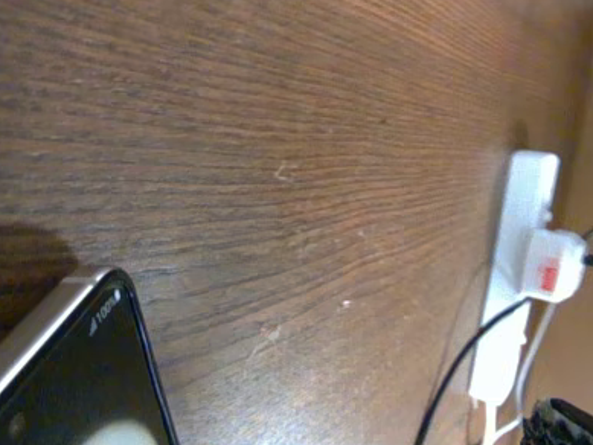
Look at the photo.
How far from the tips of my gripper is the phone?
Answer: 4.6 cm
